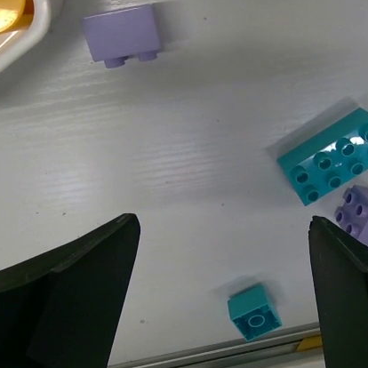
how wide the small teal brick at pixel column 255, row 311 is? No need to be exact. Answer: Close to 3 cm.
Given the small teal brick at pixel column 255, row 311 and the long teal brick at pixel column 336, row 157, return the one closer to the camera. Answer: The long teal brick.
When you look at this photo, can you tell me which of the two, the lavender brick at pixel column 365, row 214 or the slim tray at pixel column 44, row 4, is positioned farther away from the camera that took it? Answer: Farther: the lavender brick
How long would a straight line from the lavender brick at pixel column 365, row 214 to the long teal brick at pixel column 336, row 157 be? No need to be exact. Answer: Around 5 cm.
